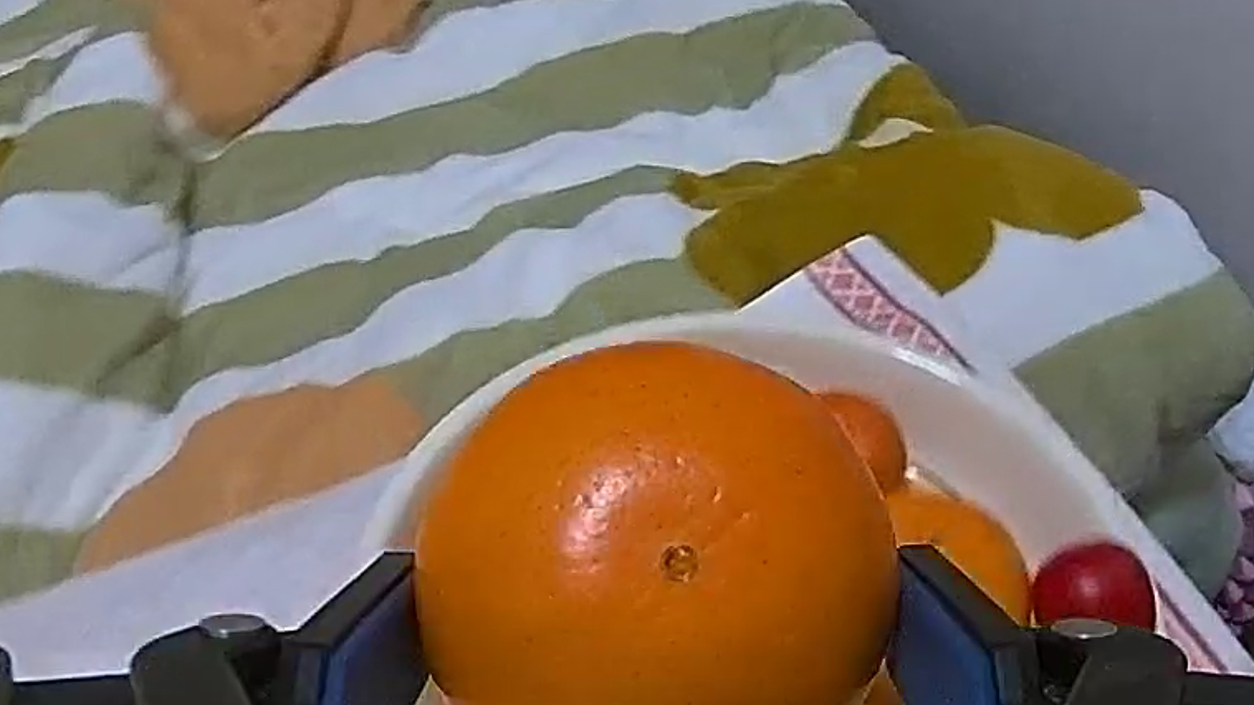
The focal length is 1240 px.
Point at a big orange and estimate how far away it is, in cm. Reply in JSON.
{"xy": [657, 588], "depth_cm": 12.2}
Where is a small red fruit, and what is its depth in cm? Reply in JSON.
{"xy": [1089, 580], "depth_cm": 27.2}
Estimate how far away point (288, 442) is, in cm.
53.7
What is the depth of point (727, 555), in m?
0.124
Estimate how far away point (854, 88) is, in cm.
76.4
